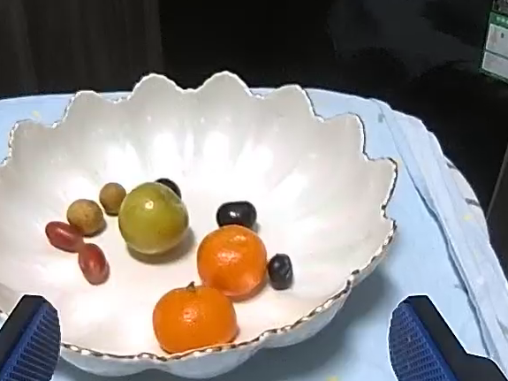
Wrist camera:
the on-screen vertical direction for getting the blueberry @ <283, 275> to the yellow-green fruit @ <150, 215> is up
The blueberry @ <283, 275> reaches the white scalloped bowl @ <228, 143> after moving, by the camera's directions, 3.3 centimeters to the left, 8.3 centimeters up and 11.6 centimeters forward.
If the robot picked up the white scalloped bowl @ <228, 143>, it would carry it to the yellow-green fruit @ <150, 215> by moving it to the left in the frame.
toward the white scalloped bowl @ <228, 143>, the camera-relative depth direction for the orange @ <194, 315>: farther
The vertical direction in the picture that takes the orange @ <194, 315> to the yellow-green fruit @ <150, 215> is up.
